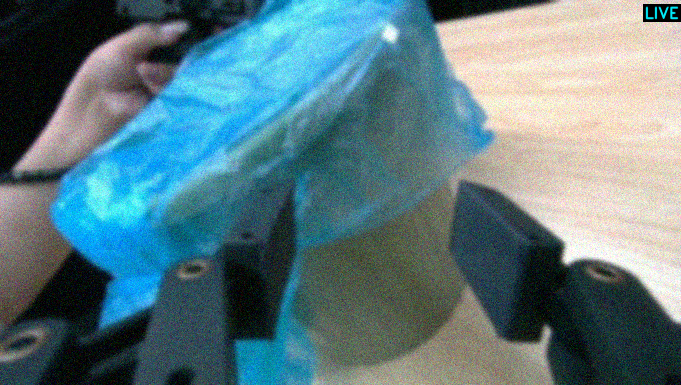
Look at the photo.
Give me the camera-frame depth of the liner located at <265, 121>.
4.7 inches
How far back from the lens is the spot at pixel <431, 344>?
9.4 inches
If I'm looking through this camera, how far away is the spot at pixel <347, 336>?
8.9 inches
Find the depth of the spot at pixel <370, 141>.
5.7 inches
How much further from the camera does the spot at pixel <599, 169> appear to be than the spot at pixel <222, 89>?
4.2 inches
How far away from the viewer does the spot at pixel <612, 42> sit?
14.4 inches
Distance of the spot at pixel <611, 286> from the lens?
2.5 inches
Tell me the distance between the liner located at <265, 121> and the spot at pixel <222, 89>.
2.2 inches
